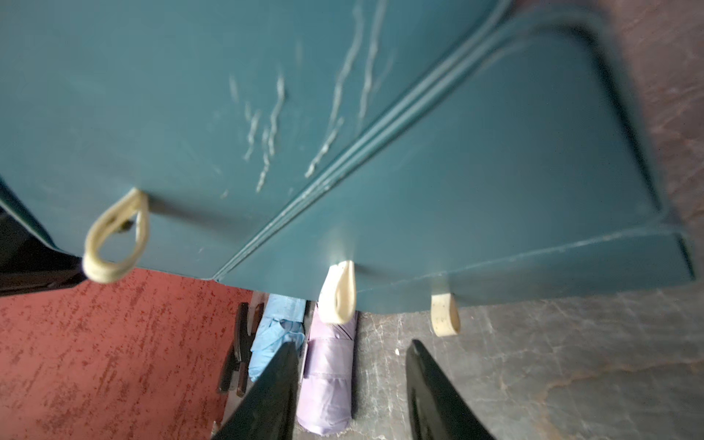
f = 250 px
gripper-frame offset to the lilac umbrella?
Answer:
To get to the lilac umbrella: 2.1cm to the left, 14.8cm down and 5.6cm forward.
